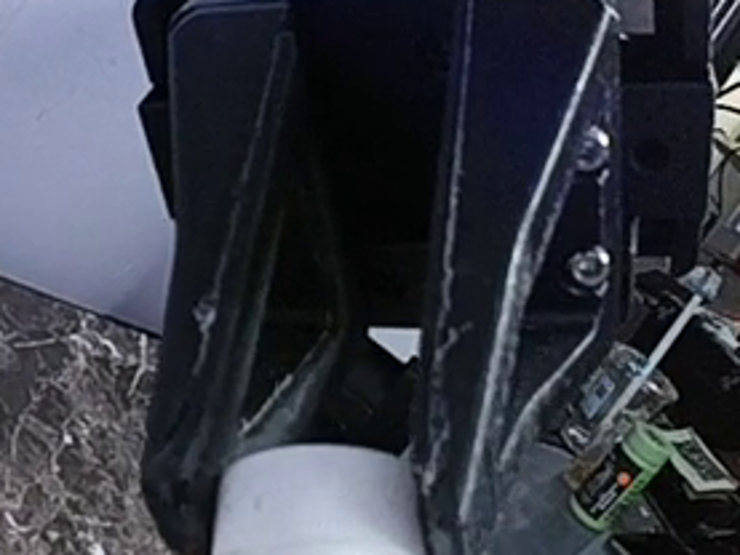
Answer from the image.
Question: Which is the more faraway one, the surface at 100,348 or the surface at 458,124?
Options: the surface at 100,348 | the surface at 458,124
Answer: the surface at 100,348

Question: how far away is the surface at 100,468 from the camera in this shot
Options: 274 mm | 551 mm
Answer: 551 mm

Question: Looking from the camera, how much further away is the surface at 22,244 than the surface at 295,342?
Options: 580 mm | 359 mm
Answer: 580 mm

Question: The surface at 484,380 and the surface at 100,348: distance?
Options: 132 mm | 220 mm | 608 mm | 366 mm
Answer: 608 mm

